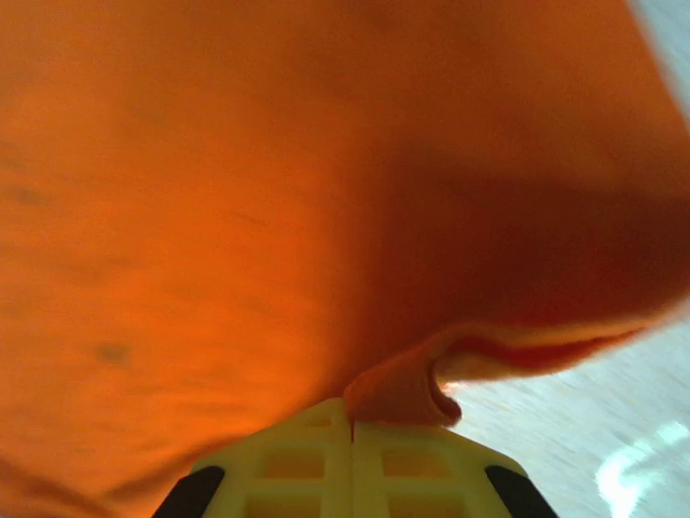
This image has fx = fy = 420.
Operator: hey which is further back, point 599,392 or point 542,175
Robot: point 599,392
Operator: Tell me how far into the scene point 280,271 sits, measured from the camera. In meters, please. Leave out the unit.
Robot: 0.188
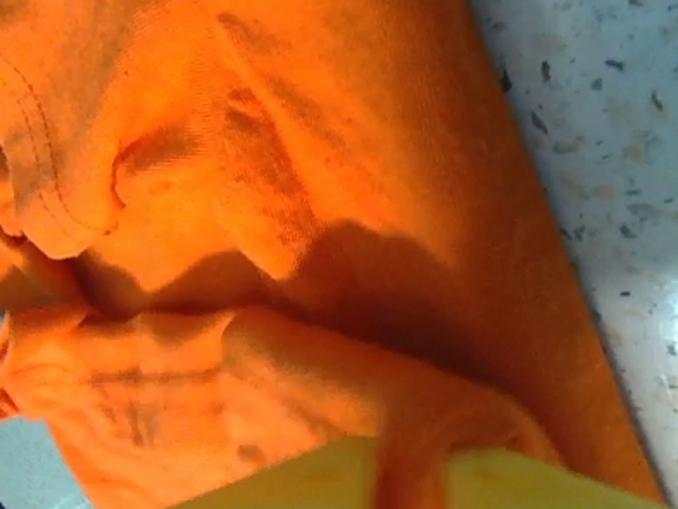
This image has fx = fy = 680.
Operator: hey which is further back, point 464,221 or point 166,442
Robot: point 166,442
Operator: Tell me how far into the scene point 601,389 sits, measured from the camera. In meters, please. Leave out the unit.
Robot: 0.106
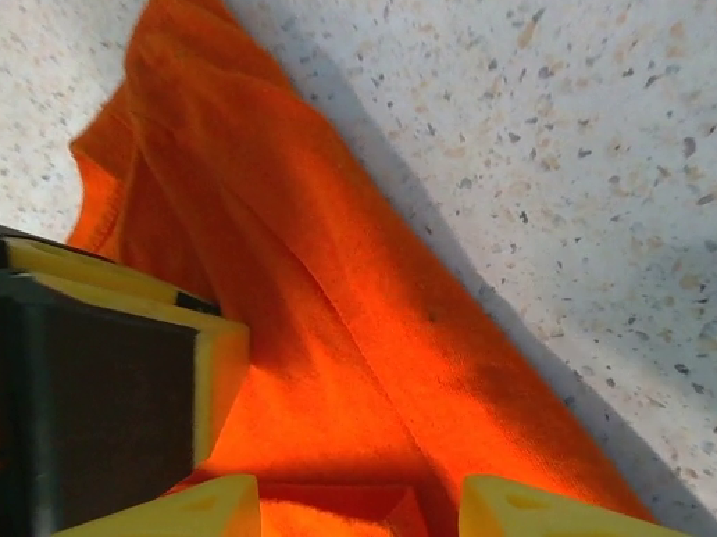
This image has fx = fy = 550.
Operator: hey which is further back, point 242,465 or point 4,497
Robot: point 242,465
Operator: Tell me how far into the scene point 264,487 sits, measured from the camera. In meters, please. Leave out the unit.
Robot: 0.156
